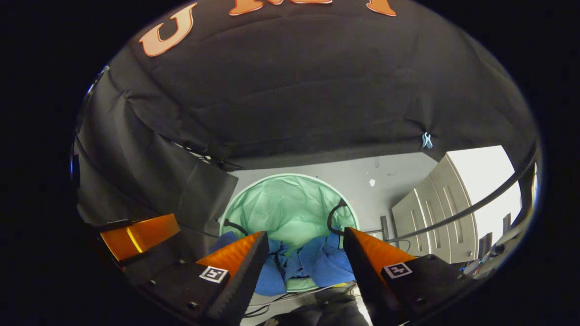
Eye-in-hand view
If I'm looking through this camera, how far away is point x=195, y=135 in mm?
760
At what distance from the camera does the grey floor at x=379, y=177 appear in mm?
981
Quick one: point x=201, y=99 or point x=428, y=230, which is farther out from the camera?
point x=201, y=99
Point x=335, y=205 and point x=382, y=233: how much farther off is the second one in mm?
241
